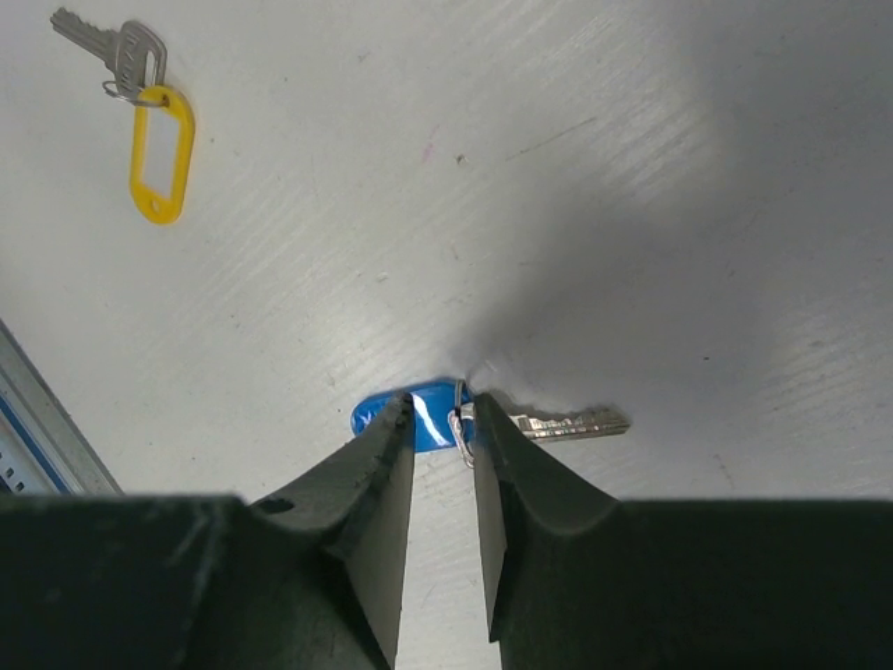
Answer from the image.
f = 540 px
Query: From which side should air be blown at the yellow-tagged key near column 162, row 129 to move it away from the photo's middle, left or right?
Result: Right.
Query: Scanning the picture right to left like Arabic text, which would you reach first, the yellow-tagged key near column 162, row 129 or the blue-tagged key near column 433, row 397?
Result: The blue-tagged key.
